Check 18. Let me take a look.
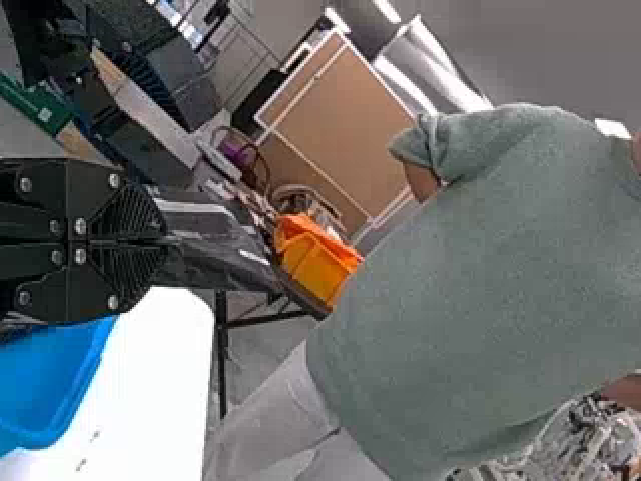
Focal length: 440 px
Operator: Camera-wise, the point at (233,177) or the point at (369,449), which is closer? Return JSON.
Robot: {"estimate": "point at (369,449)"}
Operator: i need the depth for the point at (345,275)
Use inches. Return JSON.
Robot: {"estimate_in": 57.7}
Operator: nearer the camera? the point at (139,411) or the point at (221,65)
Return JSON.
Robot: {"estimate": "point at (139,411)"}
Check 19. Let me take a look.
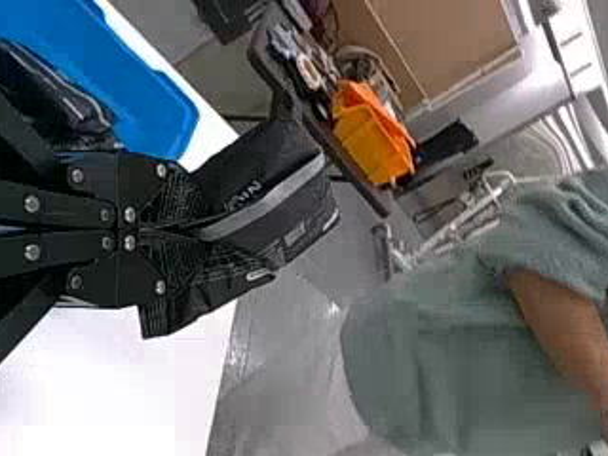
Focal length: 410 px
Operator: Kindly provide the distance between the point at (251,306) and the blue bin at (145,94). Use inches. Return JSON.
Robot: {"estimate_in": 54.4}
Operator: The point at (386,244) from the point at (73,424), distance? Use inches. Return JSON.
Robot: {"estimate_in": 124.3}
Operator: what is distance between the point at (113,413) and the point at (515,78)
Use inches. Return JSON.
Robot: {"estimate_in": 185.3}
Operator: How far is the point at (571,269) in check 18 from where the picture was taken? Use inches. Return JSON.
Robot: {"estimate_in": 26.9}
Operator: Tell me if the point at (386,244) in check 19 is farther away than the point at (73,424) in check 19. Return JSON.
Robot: {"estimate": true}
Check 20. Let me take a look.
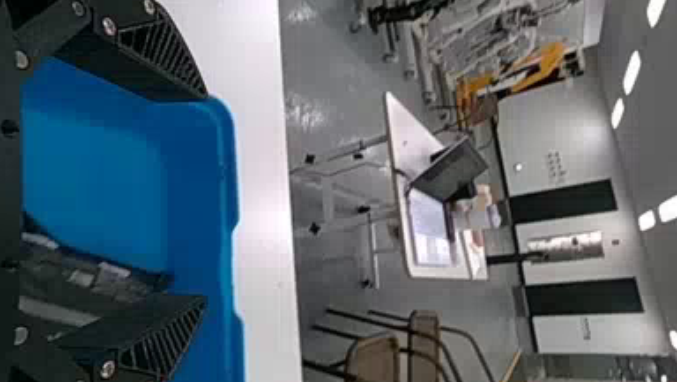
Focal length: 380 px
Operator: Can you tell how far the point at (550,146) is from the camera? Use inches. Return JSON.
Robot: {"estimate_in": 272.8}
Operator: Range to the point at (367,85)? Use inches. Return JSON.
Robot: {"estimate_in": 119.9}
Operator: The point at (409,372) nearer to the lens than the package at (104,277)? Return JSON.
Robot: {"estimate": false}
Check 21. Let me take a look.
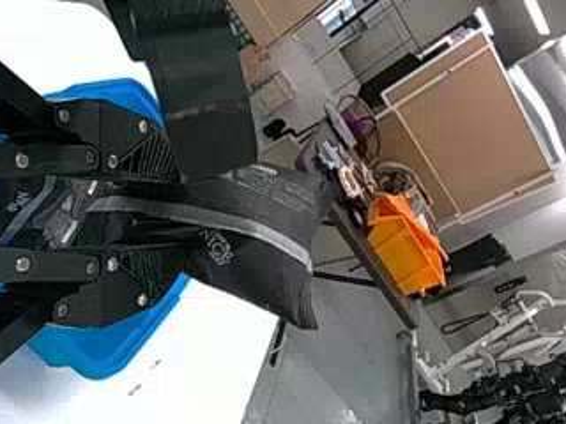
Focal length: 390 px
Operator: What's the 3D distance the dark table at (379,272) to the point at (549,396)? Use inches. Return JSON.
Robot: {"estimate_in": 78.4}
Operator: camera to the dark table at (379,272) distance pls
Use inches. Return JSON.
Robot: {"estimate_in": 51.5}
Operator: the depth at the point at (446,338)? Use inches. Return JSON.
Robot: {"estimate_in": 163.9}
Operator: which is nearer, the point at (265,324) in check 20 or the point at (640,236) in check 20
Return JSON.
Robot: {"estimate": "point at (265,324) in check 20"}
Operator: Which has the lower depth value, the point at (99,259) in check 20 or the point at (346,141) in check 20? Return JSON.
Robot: {"estimate": "point at (99,259) in check 20"}
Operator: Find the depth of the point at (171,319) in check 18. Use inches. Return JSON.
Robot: {"estimate_in": 28.3}
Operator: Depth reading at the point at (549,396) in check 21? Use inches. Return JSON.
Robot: {"estimate_in": 92.3}
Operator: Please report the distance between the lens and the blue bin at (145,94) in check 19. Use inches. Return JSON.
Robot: {"estimate_in": 22.5}
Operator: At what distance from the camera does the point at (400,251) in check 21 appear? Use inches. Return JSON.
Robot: {"estimate_in": 52.1}
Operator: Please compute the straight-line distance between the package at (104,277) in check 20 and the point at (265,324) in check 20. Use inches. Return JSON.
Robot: {"estimate_in": 9.1}
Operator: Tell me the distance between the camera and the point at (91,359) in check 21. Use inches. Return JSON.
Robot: {"estimate_in": 12.0}
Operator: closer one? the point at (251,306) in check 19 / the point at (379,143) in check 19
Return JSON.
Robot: {"estimate": "point at (379,143) in check 19"}
